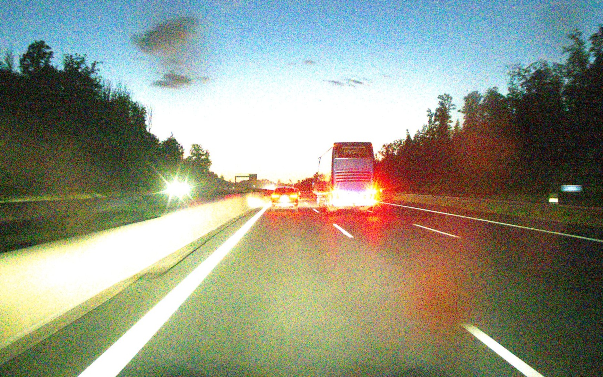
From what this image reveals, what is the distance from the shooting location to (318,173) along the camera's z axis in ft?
144

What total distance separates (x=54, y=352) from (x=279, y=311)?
2.72 m

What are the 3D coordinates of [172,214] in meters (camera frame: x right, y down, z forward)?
(-3.33, 0.63, 14.39)

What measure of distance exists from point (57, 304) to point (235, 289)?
2664mm

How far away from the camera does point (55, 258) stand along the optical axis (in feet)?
22.8

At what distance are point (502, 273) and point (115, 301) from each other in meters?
6.80

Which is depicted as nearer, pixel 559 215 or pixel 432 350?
pixel 432 350

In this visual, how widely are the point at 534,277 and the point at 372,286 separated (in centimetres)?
313

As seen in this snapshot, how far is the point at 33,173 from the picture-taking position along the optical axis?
202ft

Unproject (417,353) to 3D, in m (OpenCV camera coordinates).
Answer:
(1.11, 1.50, 5.34)

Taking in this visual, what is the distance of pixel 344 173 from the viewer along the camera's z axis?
3110 cm

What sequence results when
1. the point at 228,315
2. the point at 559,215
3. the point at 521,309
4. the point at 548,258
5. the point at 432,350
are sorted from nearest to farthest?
the point at 432,350
the point at 228,315
the point at 521,309
the point at 548,258
the point at 559,215

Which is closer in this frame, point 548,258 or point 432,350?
point 432,350

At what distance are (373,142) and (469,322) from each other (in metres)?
25.1

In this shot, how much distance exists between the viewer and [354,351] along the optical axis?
17.7 feet

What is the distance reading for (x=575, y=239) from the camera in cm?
1698

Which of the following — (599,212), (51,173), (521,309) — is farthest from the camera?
(51,173)

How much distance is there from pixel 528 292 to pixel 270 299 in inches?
154

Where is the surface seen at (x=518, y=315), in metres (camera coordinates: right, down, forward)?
(2.67, 1.49, 6.93)

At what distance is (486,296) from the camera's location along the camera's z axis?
27.0ft

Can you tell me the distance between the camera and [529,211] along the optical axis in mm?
29464

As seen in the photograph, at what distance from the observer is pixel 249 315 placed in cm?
683

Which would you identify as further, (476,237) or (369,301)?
(476,237)
